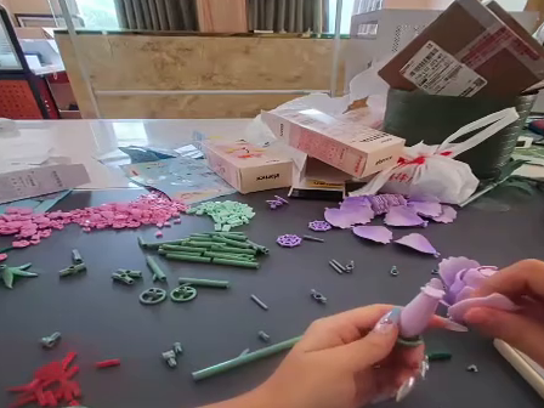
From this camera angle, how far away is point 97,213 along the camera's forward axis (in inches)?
20.54

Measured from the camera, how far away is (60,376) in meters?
0.265

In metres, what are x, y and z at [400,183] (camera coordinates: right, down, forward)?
(0.192, -0.038, 0.564)

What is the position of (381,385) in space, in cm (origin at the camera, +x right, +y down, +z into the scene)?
(6.9, 15.1, 22.3)

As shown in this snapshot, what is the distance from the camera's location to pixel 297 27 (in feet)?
8.100

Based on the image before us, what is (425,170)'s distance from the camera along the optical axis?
563 mm

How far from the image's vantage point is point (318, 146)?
1.883 feet

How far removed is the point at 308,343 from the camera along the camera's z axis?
0.210 meters

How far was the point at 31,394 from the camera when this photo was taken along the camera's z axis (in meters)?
0.250

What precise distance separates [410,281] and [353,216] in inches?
6.01

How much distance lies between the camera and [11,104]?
11.985 ft

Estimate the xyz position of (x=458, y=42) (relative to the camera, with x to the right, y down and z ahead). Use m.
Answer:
(0.286, -0.325, 0.596)

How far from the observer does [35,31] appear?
13.628ft
